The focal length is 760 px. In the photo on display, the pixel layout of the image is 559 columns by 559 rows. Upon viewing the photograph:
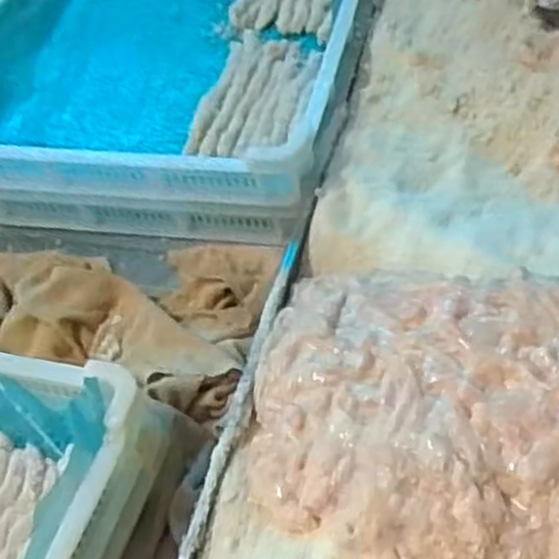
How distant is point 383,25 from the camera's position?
886mm

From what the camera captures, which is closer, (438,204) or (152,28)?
(438,204)

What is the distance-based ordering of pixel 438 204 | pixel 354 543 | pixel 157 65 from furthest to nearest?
pixel 157 65 → pixel 438 204 → pixel 354 543

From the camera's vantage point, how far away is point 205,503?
54.1cm

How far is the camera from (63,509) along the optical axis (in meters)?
0.531

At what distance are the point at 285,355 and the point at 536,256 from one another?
0.227 metres

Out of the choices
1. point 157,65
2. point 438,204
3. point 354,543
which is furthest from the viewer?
point 157,65

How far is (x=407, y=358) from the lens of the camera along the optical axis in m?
0.547

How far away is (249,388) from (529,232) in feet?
0.907

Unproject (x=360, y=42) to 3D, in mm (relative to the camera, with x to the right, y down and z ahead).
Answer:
(92, -244, 867)

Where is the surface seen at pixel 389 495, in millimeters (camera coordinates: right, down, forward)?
(71, 140, 482)

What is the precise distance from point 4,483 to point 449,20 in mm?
647

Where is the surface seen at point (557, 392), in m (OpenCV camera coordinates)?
(0.187, 0.074, 0.488)

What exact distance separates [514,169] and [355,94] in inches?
6.99

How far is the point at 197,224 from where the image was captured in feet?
2.708

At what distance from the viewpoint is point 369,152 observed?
768 mm

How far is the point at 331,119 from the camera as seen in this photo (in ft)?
2.594

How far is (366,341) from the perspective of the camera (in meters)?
0.577

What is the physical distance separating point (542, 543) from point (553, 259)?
0.250m

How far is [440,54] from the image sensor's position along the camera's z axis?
0.849 metres

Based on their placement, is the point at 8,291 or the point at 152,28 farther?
the point at 152,28

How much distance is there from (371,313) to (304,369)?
74mm
